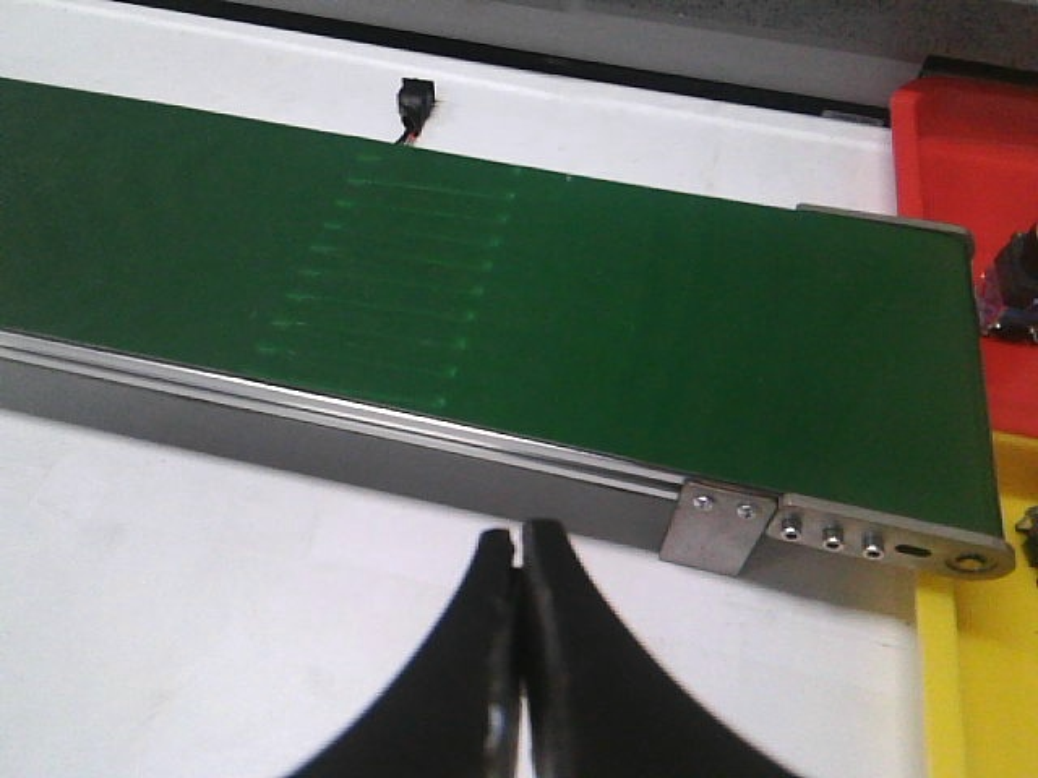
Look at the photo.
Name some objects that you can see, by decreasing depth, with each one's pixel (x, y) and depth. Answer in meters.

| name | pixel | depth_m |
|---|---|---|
| black connector | [416, 98] | 0.503 |
| red plastic bin | [965, 151] | 0.496 |
| dark metal part | [1007, 297] | 0.395 |
| dark metal part | [1027, 525] | 0.345 |
| yellow plastic bin | [978, 642] | 0.322 |
| green conveyor belt | [813, 354] | 0.321 |

